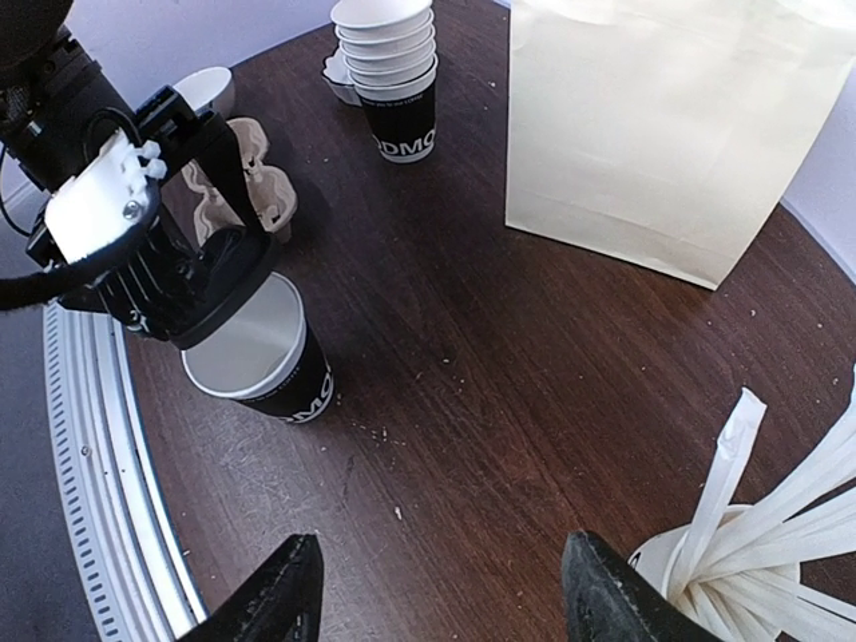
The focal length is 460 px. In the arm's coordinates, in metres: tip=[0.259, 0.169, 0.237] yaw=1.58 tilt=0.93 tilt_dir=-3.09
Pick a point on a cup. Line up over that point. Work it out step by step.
Cup: pixel (399, 113)
Going straight down, the gripper lands at: (462, 555)
Error right in the image ≈ -0.044 m
Error up in the image ≈ 0.371 m
Image right, in the arm's axes = (cos(yaw), sin(yaw)) = (cos(1.58), sin(1.58)) = (-0.009, 1.000)
Image up, in the arm's axes = (-sin(yaw), cos(yaw)) = (-1.000, -0.009)
Move = error right · image right + error up · image up = -0.044 · (-0.009, 1.000) + 0.371 · (-1.000, -0.009) = (-0.371, -0.047) m
Target = tip + move = (0.259, 0.169) + (-0.371, -0.047) = (-0.112, 0.122) m
Distance to move = √((-0.371)² + (-0.047)²) = 0.374 m
Already lined up (within 0.02 m)? 0.374 ≥ 0.02, so no
